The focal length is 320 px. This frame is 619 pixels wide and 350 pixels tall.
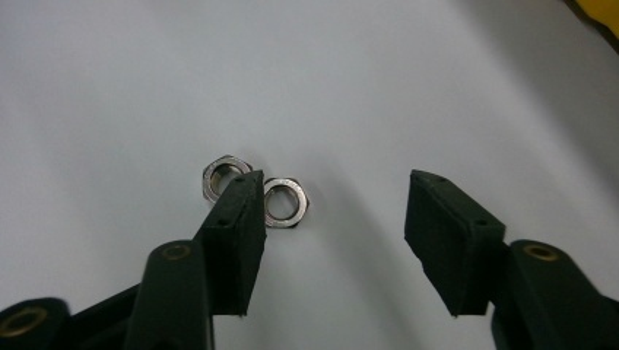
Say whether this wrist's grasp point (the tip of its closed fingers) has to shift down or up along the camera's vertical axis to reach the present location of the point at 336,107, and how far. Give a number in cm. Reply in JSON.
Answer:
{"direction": "up", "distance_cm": 3.9}

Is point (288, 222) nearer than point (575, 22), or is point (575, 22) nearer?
point (288, 222)

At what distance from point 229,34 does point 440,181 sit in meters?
0.126

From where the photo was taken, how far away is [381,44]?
6.33 inches

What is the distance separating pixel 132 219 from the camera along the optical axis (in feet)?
0.451

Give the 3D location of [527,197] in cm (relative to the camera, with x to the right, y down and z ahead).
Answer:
(10.2, 1.1, 14.7)

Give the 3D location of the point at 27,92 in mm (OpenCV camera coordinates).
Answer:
(-132, -39, 147)

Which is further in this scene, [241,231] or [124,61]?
[124,61]

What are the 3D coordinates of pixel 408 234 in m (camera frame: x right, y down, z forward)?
(0.031, 0.019, 0.099)

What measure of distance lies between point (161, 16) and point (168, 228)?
10.6 cm

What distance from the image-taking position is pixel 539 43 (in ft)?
0.540

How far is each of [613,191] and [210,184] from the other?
18.6cm

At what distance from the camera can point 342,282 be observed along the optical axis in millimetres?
136

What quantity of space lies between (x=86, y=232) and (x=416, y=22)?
0.611ft

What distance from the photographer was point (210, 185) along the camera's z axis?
0.441 feet

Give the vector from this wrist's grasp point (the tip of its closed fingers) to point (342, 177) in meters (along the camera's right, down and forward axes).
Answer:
(0.007, -0.005, 0.033)

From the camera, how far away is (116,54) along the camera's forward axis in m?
0.154

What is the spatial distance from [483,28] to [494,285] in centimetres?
14.8

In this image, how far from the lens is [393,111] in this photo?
0.153m

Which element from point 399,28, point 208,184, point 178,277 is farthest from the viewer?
point 399,28

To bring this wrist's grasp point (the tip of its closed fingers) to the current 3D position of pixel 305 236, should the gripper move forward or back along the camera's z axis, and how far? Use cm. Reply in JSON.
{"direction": "forward", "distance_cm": 2.7}

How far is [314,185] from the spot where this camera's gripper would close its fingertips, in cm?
3.2

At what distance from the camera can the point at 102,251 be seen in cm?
13.4

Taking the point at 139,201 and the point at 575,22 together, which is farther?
the point at 575,22

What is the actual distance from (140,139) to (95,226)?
1.68 inches

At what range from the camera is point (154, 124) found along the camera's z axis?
0.147 m

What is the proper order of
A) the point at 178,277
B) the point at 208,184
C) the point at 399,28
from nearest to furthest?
the point at 178,277 → the point at 208,184 → the point at 399,28
